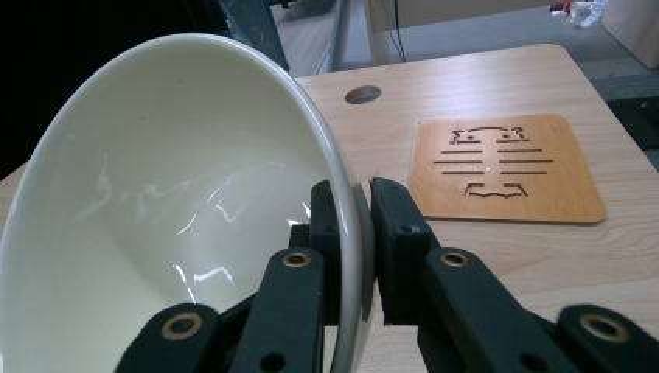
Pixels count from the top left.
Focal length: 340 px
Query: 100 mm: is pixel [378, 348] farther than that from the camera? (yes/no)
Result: yes
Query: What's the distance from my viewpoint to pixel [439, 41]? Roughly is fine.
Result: 2071 mm
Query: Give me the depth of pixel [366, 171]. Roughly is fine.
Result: 335 mm
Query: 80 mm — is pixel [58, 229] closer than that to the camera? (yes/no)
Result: no
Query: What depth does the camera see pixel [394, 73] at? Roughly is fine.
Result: 481 mm
